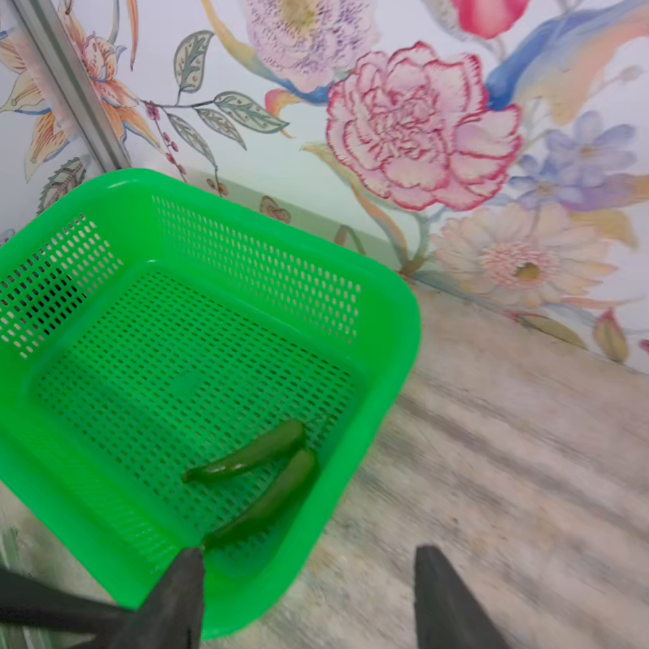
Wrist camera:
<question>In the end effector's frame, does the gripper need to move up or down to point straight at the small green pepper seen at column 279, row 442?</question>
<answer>down</answer>
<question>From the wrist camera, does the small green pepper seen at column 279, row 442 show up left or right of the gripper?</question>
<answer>left</answer>
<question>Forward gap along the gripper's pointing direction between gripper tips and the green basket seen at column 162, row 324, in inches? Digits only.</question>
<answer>14.3</answer>
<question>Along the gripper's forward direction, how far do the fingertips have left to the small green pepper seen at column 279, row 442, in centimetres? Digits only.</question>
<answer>22.5</answer>
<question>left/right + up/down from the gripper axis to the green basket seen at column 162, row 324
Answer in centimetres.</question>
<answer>15.6 left, 12.7 down</answer>
